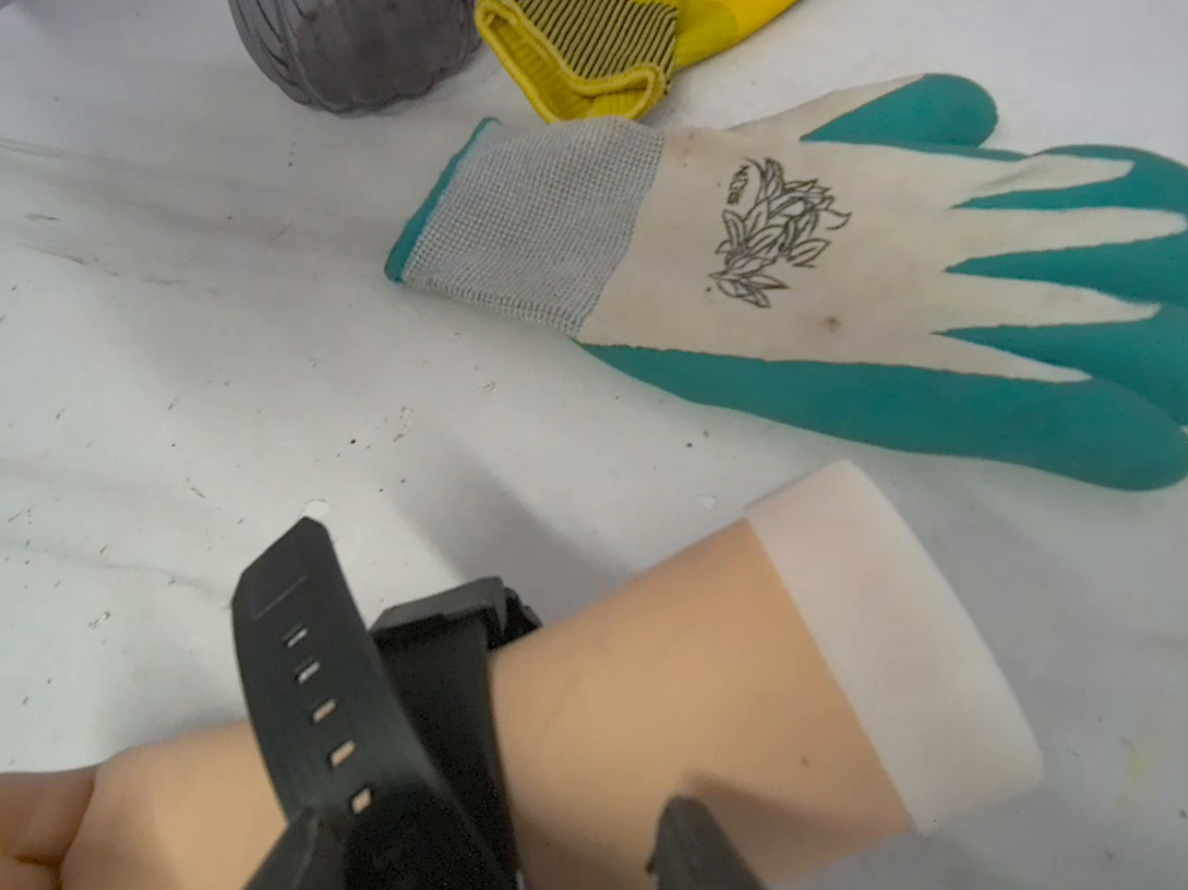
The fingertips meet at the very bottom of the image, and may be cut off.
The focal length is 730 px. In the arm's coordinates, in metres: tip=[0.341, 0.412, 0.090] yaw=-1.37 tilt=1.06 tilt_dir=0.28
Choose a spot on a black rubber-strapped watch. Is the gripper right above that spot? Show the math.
Black rubber-strapped watch: pixel (420, 803)
Where the gripper would land: (501, 848)
Offset right in the picture: about -0.010 m
Offset up in the picture: about 0.005 m
Picture right, in the arm's axes = (cos(yaw), sin(yaw)) = (cos(-1.37), sin(-1.37)) = (0.199, -0.980)
Picture up, in the arm's axes = (-sin(yaw), cos(yaw)) = (0.980, 0.199)
Move = offset right * picture right + offset up * picture up = -0.010 * (0.199, -0.980) + 0.005 * (0.980, 0.199) = (0.003, 0.011) m
Target = tip + move = (0.341, 0.412) + (0.003, 0.011) = (0.344, 0.423) m
Distance to move = sqrt(0.003^2 + 0.011^2) = 0.011 m
Lined up (within 0.02 m)? 0.011 < 0.02, so yes
